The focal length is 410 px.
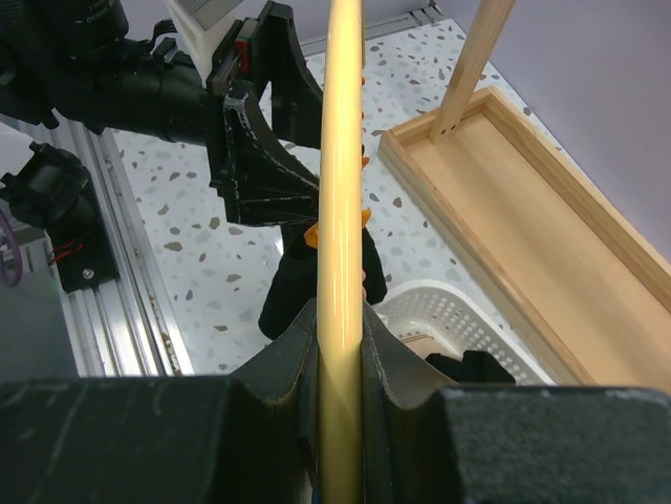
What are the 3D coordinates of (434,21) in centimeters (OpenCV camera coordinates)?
(19.3, -50.4, 87.1)

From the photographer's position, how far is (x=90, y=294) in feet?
1.800

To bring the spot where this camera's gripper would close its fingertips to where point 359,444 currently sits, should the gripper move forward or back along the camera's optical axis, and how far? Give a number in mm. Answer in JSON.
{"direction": "back", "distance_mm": 55}

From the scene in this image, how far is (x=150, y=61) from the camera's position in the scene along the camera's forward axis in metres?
0.253

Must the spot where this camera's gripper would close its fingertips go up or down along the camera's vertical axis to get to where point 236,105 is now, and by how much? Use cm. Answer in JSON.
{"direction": "up", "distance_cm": 9.6}

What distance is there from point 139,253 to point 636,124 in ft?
2.455

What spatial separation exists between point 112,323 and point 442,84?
2.241ft

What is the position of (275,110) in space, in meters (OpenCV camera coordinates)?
(-0.053, -0.115, 0.321)

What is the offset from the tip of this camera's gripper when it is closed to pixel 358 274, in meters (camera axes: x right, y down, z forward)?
(0.005, -0.014, -0.044)

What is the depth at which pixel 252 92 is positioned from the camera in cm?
21.6

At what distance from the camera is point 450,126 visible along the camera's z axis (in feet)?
2.237

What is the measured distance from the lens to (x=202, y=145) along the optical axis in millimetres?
278

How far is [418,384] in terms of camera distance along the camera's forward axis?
0.078 meters

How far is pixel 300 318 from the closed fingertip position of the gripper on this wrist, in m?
0.029

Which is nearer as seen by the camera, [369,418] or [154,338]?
[369,418]

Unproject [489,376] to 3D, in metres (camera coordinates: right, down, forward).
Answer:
(0.161, 0.131, 0.455)

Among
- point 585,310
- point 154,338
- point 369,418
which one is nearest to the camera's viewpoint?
point 369,418

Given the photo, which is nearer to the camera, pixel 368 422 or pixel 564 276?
pixel 368 422

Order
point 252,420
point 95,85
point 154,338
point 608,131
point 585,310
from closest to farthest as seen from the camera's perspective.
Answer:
point 252,420, point 95,85, point 154,338, point 585,310, point 608,131

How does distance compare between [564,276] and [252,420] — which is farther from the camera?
[564,276]

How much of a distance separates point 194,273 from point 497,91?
580mm

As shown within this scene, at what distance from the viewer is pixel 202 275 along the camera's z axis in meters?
0.577

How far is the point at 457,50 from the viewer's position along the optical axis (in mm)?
818

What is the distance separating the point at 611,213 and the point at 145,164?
0.724 meters

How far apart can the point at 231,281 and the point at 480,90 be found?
521 mm

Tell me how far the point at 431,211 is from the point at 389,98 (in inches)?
10.04

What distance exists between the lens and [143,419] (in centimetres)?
3.2
